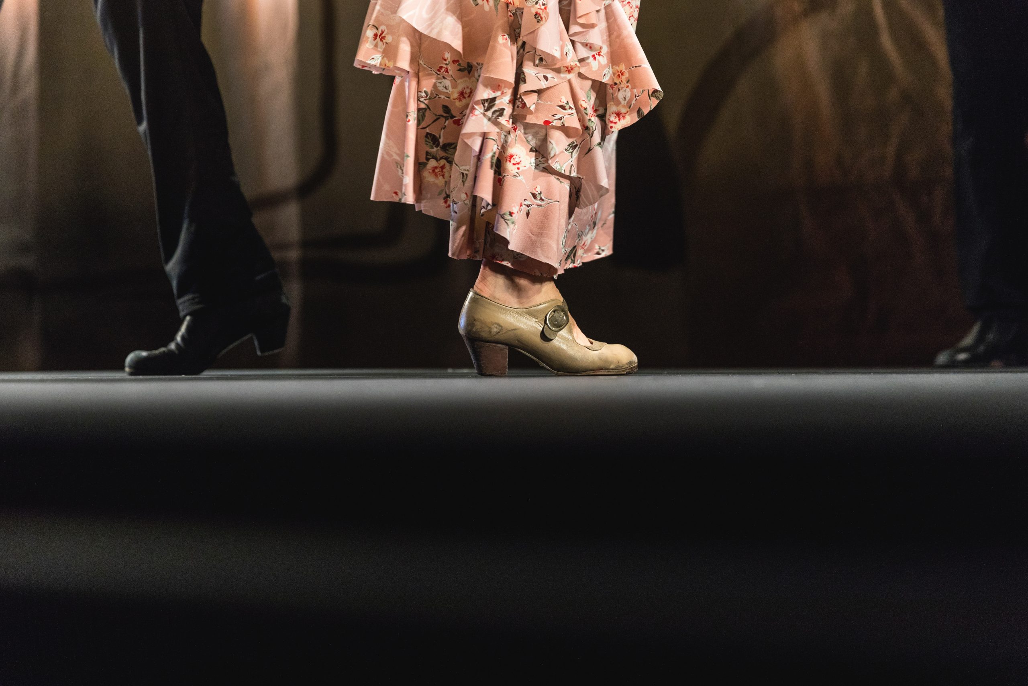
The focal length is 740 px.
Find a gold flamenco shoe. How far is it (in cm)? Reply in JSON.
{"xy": [536, 340], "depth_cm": 96.0}
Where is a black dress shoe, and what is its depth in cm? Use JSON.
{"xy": [216, 336], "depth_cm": 115.9}
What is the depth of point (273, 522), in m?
0.676
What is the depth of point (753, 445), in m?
0.644
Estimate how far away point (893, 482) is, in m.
0.642
